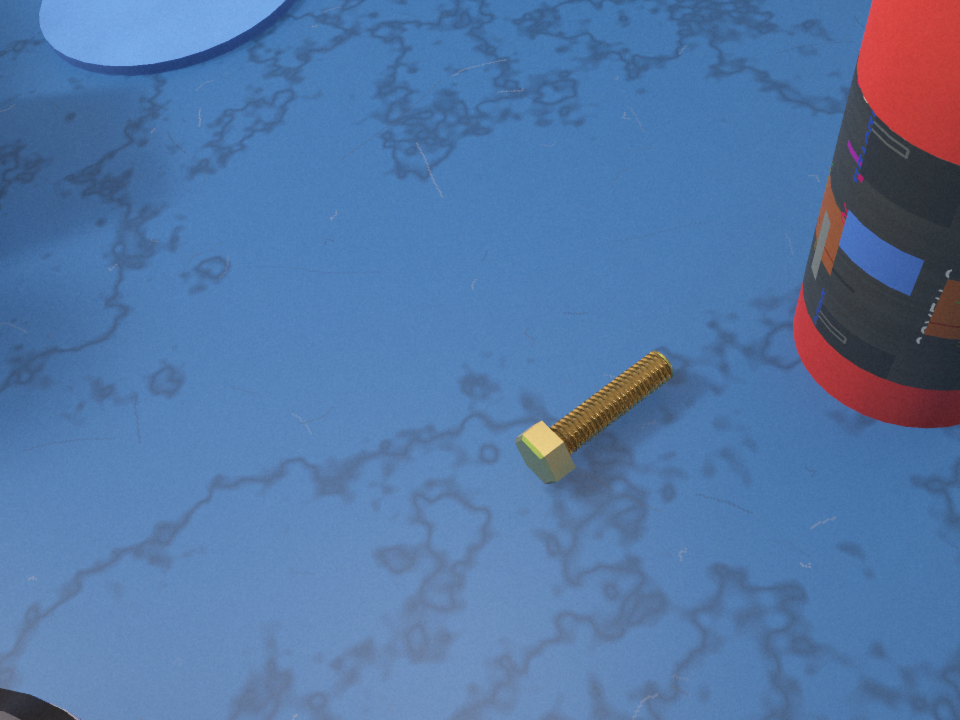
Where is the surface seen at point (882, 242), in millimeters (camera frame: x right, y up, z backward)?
(73, 21, -165)

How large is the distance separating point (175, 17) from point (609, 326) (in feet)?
0.674

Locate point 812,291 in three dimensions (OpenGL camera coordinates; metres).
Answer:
(0.072, 0.015, -0.196)

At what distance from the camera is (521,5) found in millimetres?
308

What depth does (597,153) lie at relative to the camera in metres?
0.261

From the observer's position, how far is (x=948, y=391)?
0.610ft

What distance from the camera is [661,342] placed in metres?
0.220

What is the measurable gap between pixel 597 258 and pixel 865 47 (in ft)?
0.313

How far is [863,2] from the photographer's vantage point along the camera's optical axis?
0.937 ft

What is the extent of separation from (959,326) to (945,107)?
4.9 centimetres

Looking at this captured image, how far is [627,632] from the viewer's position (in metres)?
0.180

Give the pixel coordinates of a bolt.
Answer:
[590,418]

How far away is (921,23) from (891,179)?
2.7 centimetres

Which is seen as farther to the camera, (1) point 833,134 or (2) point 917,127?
(1) point 833,134

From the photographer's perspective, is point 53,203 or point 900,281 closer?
point 900,281

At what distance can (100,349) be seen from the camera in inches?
9.50

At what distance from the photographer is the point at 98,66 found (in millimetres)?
313

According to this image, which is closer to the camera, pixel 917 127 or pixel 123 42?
pixel 917 127
